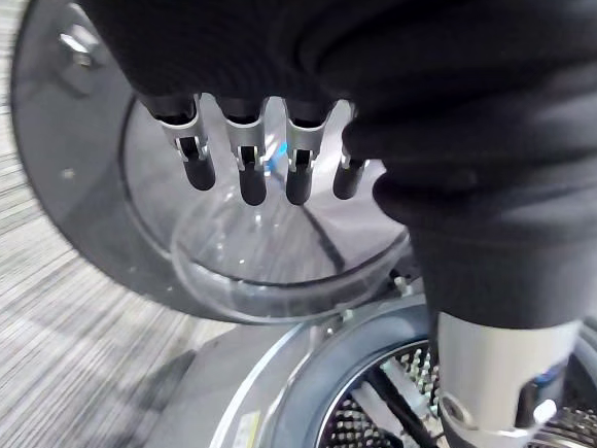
i need the depth for point column 211, row 3
(Unit: mm) A rough figure will do. Just the number.
56
Estimate the camera's range to point column 448, row 117. (Unit: mm) A rough figure will do. Just the number.
55
Estimate how far from the lens point column 311, row 129 is. (Unit: mm) A rough figure will do. Just the number.
143
Estimate the distance from the camera to point column 441, row 295. (Unit: mm) A rough figure will do. Just the number.
82
